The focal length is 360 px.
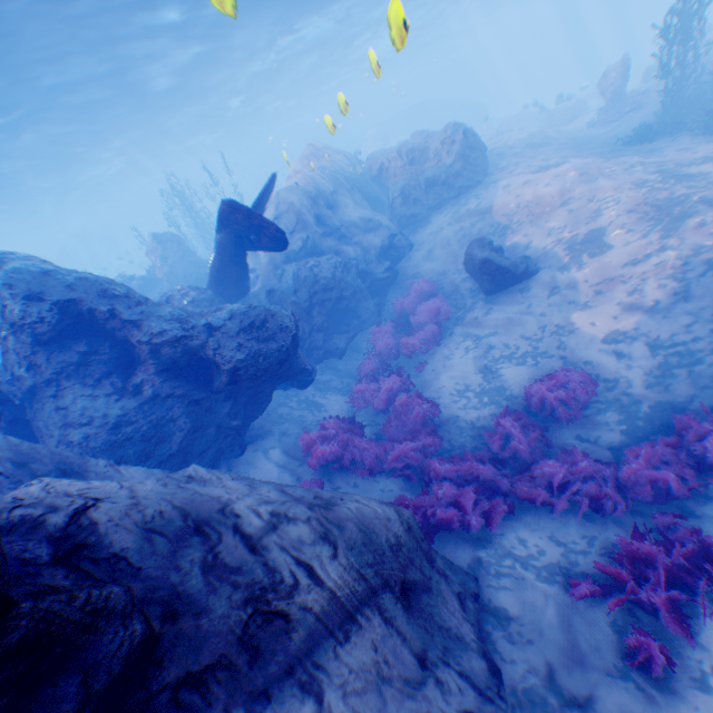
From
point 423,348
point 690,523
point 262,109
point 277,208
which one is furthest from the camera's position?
point 262,109

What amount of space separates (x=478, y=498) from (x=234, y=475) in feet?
13.9

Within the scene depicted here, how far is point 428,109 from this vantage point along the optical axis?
147ft

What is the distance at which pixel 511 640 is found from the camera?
14.0 feet

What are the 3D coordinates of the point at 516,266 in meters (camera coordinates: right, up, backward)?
(4.70, 2.64, -10.48)

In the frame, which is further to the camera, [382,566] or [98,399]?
[98,399]

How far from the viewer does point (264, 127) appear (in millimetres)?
54188

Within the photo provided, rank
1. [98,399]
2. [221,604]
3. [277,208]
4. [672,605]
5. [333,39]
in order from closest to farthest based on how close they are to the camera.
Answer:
[221,604]
[672,605]
[98,399]
[277,208]
[333,39]

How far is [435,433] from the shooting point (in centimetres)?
841

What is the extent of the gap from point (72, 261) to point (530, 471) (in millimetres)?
61879

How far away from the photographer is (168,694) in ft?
8.18

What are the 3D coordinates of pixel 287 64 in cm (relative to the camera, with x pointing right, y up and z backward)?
(-599, 2557, -3117)

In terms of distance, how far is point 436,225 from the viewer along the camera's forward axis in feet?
49.5

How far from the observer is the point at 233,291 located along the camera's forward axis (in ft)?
41.0

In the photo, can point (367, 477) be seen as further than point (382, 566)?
Yes

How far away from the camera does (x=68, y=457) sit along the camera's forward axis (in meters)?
5.39

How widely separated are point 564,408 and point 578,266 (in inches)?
176

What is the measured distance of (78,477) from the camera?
5.19 metres

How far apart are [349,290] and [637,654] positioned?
11.7m

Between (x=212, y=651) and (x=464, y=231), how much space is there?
1414 centimetres

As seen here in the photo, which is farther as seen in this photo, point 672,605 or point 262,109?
point 262,109

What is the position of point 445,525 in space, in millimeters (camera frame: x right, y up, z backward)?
(1499, -2857, -6035)

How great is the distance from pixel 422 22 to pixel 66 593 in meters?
51.5
